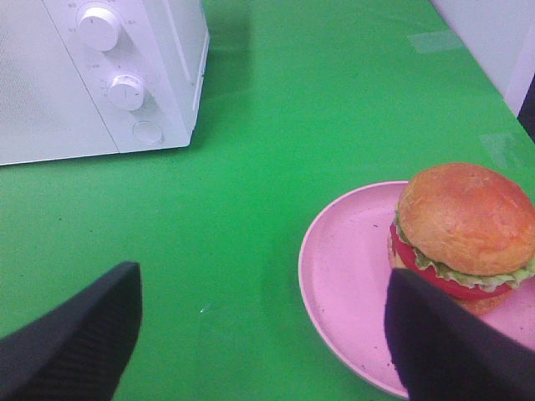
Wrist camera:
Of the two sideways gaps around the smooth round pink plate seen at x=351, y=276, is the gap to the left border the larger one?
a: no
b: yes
b

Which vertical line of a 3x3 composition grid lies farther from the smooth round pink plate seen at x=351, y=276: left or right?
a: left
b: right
a

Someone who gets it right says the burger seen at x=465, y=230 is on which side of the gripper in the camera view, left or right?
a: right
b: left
a

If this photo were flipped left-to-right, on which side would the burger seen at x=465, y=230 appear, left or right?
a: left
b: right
a

